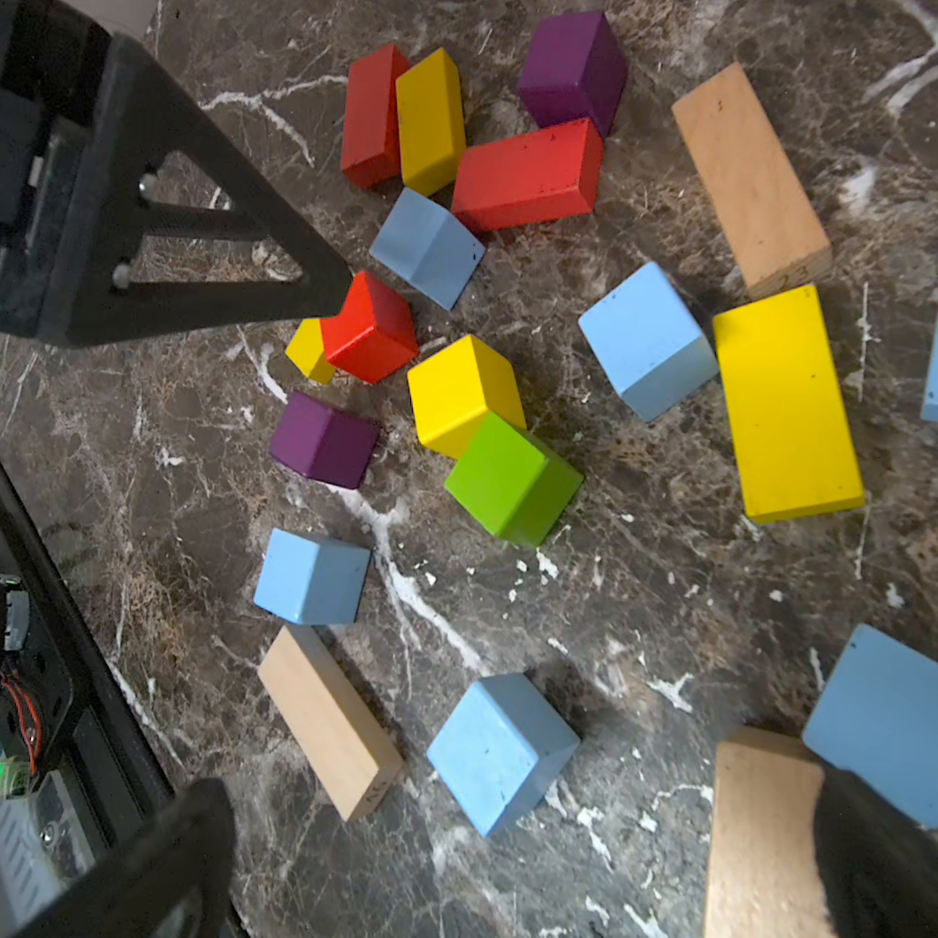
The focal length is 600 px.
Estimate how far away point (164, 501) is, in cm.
34.2
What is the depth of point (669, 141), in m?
0.224
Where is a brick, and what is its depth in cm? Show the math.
Location: (528, 179)
Opposite edges: (455, 191), (601, 162)
Span in pixels = √((601 - 455)² + (191 - 162)²) = 149 px
Physical span ≈ 6.3 cm
Depth = focal length × physical span / span in pixels = 600 × 6.3 / 149 = 25.4 cm
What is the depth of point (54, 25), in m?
0.136
